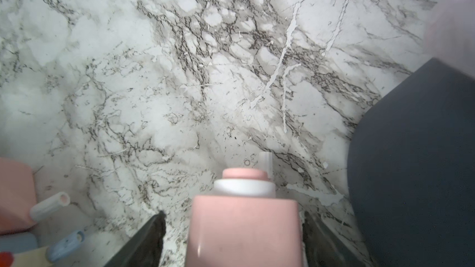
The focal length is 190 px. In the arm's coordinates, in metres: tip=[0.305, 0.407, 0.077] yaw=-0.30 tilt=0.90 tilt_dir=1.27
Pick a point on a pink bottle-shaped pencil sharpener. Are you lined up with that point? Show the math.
Pink bottle-shaped pencil sharpener: at (244, 241)
Going straight down, the gripper lands at: (235, 226)
Gap right in the picture ≈ 0.003 m
Gap up in the picture ≈ -0.004 m
Picture right, in the arm's axes = (cos(yaw), sin(yaw)) = (cos(-0.30), sin(-0.30)) = (0.955, -0.296)
Picture up, in the arm's axes = (-sin(yaw), cos(yaw)) = (0.296, 0.955)
Move = gap right × picture right + gap up × picture up = 0.003 × (0.955, -0.296) + (-0.004) × (0.296, 0.955) = (0.002, -0.005) m
Goal = tip + move = (0.305, 0.407) + (0.002, -0.005) = (0.307, 0.402) m
Distance to move = √(0.002² + (-0.005)²) = 0.005 m
Lined up (within 0.02 m)? 0.005 < 0.02, so yes
